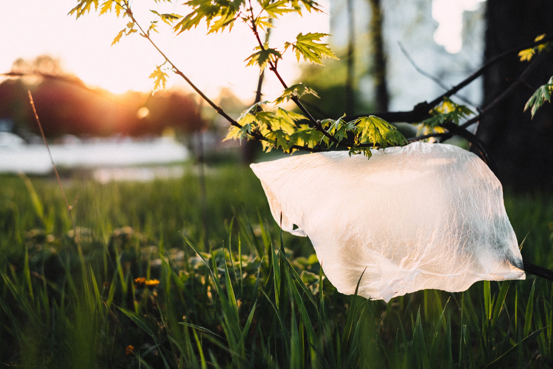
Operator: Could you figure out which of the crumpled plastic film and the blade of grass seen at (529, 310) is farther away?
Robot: The blade of grass
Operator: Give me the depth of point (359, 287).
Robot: 48 centimetres
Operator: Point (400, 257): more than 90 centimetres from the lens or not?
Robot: No
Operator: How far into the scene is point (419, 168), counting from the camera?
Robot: 47 centimetres
